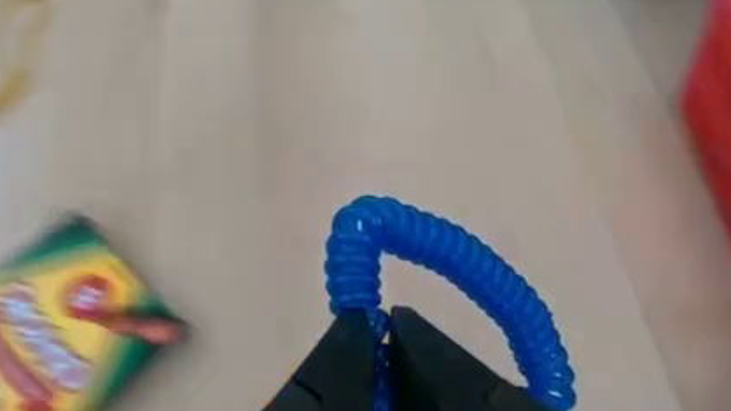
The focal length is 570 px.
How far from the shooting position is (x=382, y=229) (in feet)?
0.353

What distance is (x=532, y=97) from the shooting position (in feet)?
0.894

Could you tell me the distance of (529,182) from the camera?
24.8 centimetres

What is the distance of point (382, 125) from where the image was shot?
262 millimetres

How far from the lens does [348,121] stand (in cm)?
26.3

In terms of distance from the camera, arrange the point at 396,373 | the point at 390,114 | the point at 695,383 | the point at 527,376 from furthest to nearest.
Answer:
the point at 390,114 → the point at 695,383 → the point at 527,376 → the point at 396,373

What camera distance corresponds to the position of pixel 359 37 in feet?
0.952

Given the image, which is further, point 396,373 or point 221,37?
point 221,37

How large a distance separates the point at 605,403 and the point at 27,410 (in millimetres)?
201

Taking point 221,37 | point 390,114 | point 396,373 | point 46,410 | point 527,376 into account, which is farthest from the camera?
point 221,37

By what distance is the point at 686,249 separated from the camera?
0.766 feet

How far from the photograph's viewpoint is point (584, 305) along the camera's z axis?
0.220m

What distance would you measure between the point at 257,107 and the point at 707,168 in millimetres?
198

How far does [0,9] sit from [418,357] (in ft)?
1.057

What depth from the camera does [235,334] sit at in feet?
0.687

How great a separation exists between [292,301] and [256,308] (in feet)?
0.047

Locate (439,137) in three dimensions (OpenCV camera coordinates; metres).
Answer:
(0.033, -0.030, 0.259)

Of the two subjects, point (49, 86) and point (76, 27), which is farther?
point (76, 27)

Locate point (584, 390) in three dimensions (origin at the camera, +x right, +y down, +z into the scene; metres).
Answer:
(0.078, 0.066, 0.203)

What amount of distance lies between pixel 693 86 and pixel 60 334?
0.277 m

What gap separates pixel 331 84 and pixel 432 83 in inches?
1.89

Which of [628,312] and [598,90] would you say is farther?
[598,90]

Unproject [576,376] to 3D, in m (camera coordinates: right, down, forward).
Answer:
(0.075, 0.061, 0.205)
